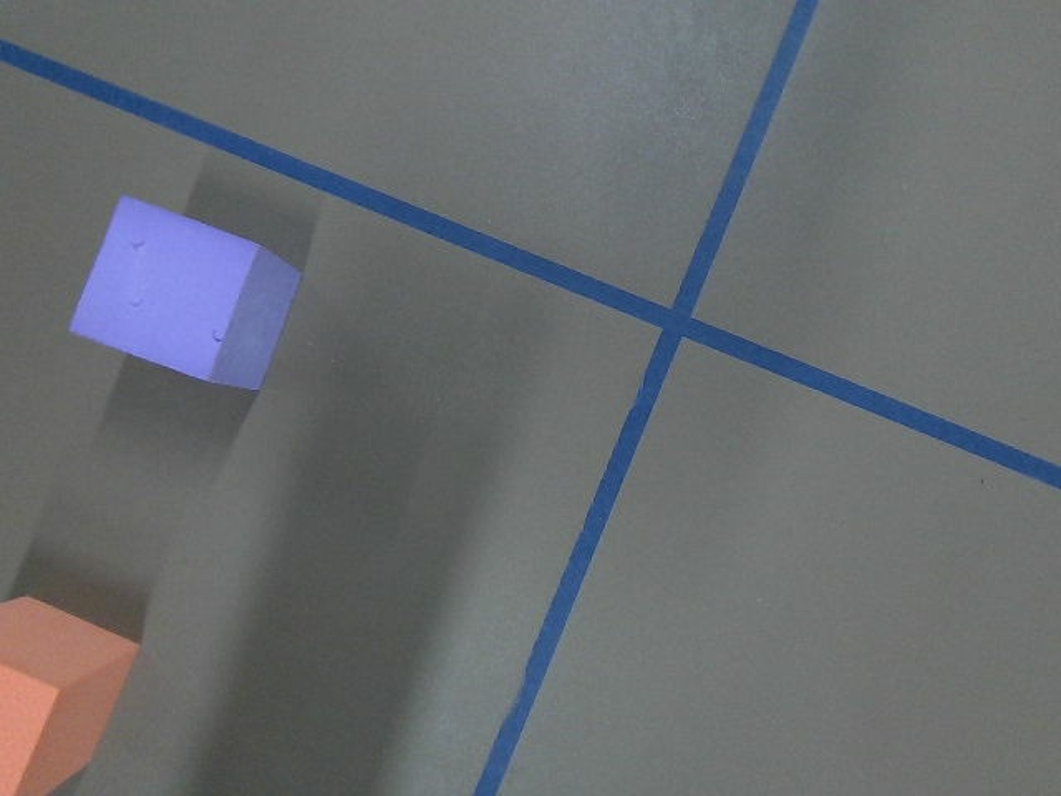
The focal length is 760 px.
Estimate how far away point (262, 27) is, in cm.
37.2
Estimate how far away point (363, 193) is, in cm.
36.9
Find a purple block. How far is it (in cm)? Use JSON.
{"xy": [183, 294], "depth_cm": 30.8}
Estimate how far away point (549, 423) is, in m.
0.365
